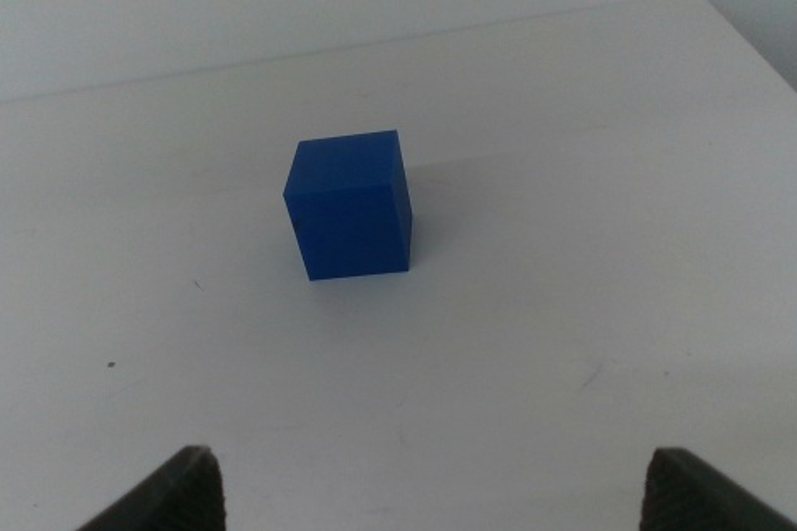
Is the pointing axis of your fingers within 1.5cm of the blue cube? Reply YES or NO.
NO

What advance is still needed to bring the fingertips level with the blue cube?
~22.9cm

